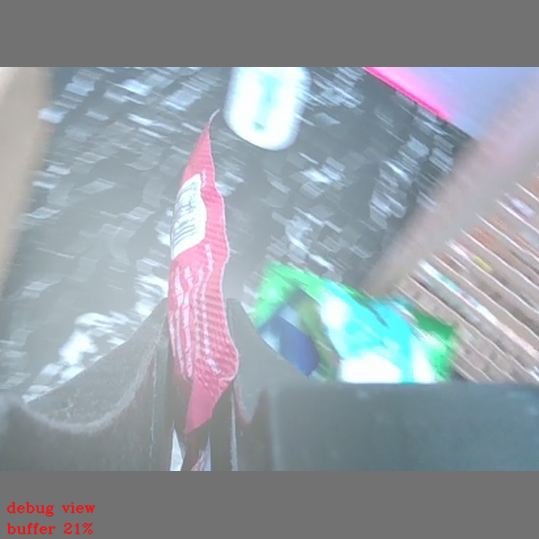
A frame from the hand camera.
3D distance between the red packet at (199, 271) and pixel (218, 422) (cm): 3
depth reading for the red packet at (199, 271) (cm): 11
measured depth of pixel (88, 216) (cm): 47
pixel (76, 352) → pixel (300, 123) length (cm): 36
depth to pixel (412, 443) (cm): 3
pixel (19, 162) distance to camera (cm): 35
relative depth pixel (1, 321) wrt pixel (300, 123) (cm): -20
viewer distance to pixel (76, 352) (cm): 41
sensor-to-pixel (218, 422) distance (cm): 10
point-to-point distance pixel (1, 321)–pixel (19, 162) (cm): 14
